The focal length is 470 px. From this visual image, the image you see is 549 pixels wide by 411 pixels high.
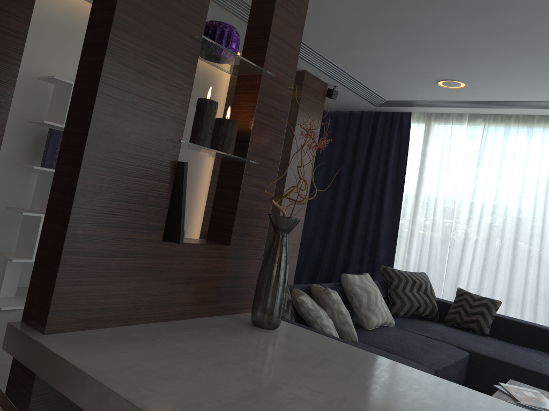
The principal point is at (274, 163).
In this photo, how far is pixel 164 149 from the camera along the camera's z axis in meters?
1.25

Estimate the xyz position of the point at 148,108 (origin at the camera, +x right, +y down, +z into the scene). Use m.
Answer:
(-0.32, -0.14, 1.20)

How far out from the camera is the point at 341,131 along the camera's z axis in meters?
6.34

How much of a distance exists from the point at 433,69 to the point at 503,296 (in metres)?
2.56

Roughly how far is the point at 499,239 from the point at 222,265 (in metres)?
4.43

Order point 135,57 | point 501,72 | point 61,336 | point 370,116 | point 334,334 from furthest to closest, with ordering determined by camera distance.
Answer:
point 370,116, point 501,72, point 334,334, point 135,57, point 61,336

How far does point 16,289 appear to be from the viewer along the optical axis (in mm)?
3854

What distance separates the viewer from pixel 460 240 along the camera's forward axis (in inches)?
209

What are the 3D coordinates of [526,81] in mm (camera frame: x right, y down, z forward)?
(2144, -700, 4024)

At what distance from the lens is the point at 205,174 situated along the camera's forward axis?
215 inches

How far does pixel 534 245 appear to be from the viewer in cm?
486

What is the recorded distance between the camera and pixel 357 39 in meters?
3.79

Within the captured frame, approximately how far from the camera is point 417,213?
5.60 meters

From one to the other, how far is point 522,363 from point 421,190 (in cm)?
242

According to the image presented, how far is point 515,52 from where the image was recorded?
348 cm

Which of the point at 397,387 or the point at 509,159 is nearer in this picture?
the point at 397,387

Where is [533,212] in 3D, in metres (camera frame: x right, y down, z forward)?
(2.67, 0.50, 4.88)

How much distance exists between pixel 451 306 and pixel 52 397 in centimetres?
426

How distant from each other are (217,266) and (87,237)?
1.52ft

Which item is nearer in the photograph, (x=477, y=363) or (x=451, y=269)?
(x=477, y=363)

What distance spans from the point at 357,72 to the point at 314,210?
233cm

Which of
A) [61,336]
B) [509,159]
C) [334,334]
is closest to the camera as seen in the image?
[61,336]

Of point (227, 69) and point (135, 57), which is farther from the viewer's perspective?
point (227, 69)
